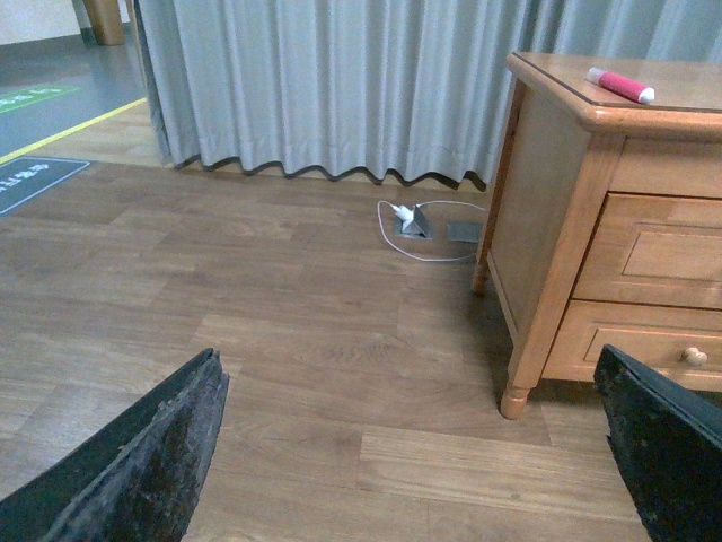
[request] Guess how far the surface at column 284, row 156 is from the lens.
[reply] The depth is 157 cm.
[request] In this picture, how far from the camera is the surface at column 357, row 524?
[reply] Estimated at 60 cm.
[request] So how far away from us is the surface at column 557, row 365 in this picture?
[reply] Roughly 66 cm.
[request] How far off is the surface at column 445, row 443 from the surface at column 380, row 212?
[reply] 82 cm
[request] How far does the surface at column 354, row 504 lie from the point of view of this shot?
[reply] Depth: 62 cm.
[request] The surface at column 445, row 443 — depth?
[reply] Its depth is about 71 cm.
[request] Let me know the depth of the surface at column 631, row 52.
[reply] Roughly 125 cm.
